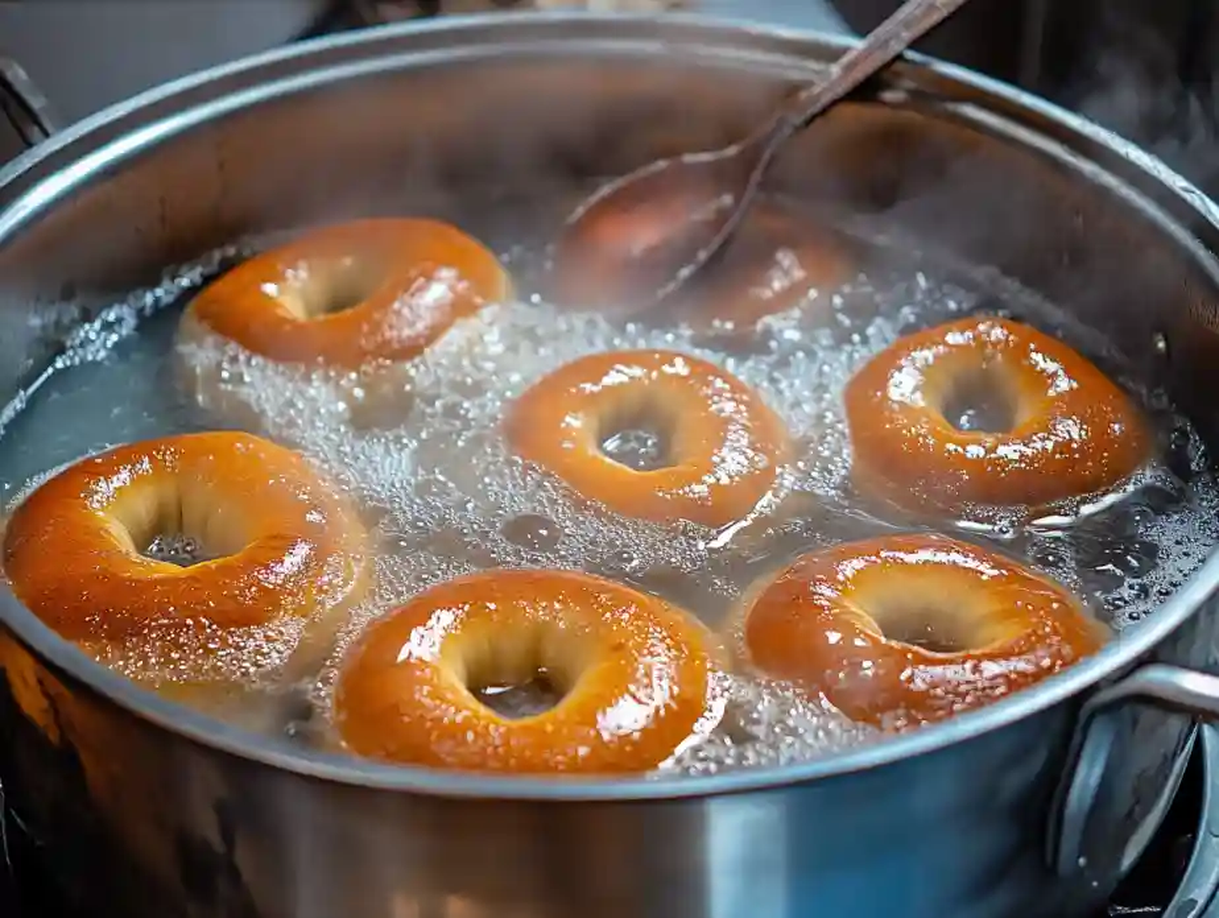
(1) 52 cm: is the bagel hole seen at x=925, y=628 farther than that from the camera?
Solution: Yep.
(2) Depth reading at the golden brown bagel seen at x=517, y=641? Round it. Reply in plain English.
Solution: The camera is 63 cm from the golden brown bagel seen at x=517, y=641.
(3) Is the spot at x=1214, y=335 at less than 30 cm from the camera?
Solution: Nope.
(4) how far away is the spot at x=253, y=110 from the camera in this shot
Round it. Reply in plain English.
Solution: It's 80 cm away.
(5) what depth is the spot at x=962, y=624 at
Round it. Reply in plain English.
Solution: Estimated at 65 cm.
